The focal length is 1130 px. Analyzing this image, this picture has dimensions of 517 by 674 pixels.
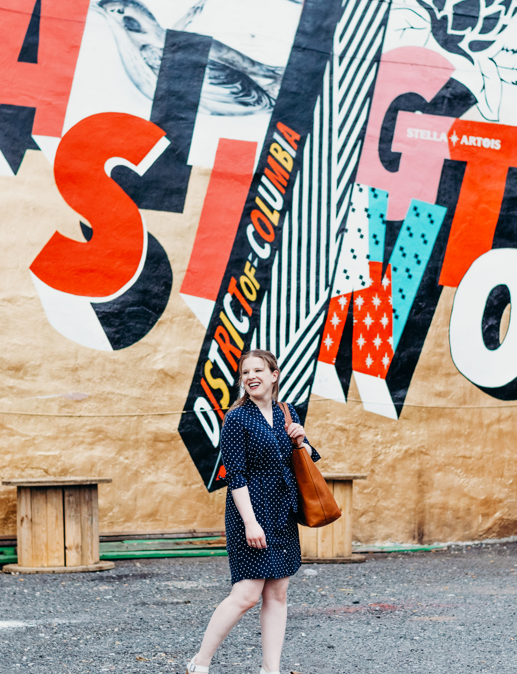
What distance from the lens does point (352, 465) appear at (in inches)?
371

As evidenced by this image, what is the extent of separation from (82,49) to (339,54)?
219cm

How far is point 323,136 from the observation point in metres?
9.36

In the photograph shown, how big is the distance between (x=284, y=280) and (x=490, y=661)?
4072mm

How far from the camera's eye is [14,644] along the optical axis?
20.3ft

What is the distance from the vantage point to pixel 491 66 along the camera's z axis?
9877 millimetres

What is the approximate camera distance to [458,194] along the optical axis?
9.76 m

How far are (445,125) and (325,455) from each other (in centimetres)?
305

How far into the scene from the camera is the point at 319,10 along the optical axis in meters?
9.35

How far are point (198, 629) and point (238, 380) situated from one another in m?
2.78

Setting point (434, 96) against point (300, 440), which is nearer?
point (300, 440)

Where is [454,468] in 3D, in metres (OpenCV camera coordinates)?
(1.68, 1.12, 9.73)

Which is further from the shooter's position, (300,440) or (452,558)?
(452,558)

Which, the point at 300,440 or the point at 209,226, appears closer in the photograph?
the point at 300,440

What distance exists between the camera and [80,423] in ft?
28.5

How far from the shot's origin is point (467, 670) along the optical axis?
5.68 metres

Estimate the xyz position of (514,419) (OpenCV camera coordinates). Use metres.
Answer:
(2.23, 0.71, 9.89)

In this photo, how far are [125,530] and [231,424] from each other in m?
4.22

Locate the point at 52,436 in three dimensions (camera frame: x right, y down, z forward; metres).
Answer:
(-1.56, 0.75, 8.63)

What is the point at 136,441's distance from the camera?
348 inches

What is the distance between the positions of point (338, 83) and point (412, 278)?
5.83 ft
